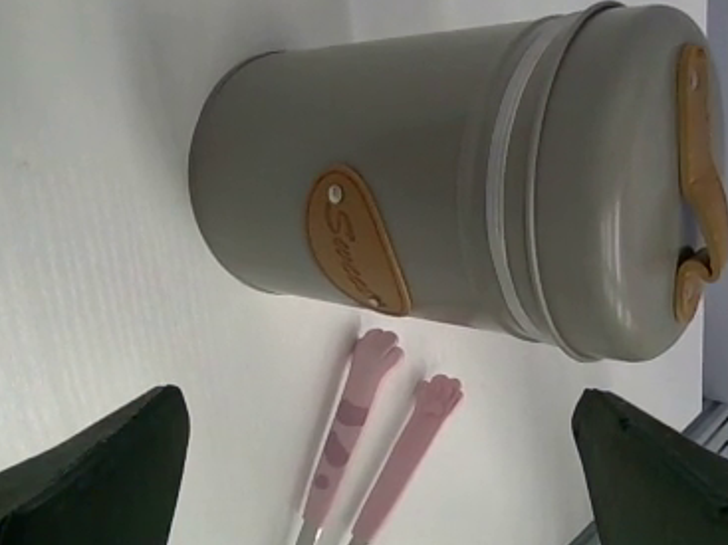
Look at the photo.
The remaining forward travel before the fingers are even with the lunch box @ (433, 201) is 87 mm.
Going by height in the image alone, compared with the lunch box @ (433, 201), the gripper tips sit lower.
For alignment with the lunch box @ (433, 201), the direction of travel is right.
